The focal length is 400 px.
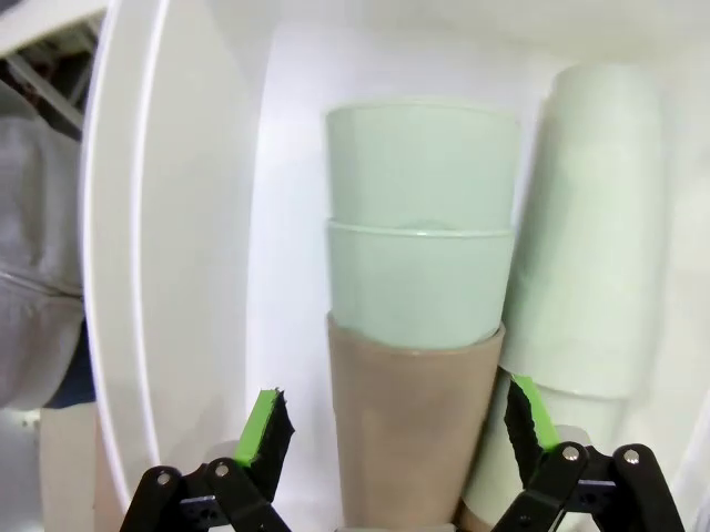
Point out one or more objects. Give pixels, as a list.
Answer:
- tan cup [411,432]

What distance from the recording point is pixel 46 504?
1121 mm

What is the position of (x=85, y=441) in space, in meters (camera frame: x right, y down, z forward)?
(-1.033, 0.645, 1.193)

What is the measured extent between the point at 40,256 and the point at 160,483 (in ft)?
1.109

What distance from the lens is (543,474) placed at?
80mm

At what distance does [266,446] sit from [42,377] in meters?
0.365

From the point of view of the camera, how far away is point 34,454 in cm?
118.8

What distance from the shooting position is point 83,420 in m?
1.217

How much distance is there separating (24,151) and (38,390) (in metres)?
0.246

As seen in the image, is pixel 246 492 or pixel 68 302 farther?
pixel 68 302

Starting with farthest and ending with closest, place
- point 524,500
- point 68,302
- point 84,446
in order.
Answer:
point 84,446, point 68,302, point 524,500

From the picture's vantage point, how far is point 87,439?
3.923 ft

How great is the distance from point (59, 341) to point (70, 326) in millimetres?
22

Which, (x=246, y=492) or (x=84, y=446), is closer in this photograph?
(x=246, y=492)

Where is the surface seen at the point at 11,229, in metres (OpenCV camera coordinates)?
(-0.310, -0.038, 0.264)

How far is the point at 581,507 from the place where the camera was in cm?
8.2

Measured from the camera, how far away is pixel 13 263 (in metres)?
0.265

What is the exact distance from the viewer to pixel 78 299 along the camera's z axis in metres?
0.358
